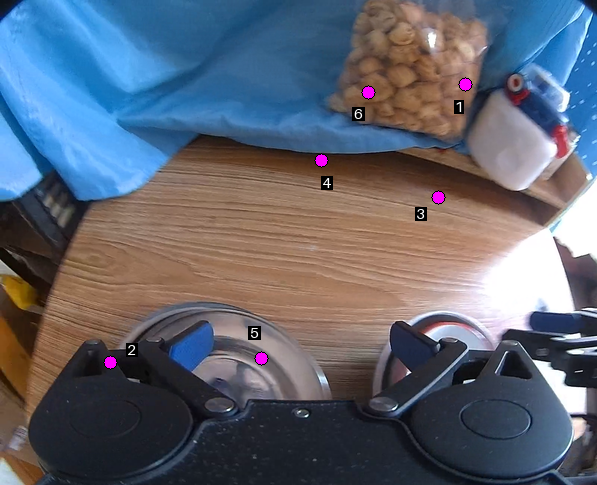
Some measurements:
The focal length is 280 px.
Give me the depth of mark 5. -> 201 mm.
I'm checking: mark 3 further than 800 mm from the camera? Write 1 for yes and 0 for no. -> 0
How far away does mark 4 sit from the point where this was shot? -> 342 mm.
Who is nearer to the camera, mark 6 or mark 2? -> Mark 2.
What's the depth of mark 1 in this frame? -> 212 mm.
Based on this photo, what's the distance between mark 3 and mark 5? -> 302 mm.
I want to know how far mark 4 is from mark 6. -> 117 mm.
